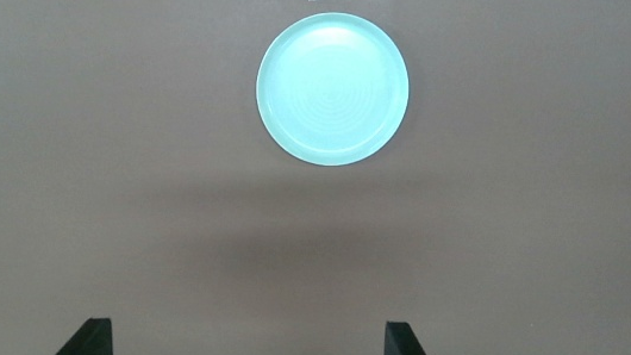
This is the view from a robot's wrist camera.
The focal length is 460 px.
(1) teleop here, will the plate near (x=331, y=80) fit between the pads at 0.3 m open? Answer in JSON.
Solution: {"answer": true}
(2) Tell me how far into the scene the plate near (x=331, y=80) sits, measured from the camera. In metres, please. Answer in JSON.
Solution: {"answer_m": 0.56}
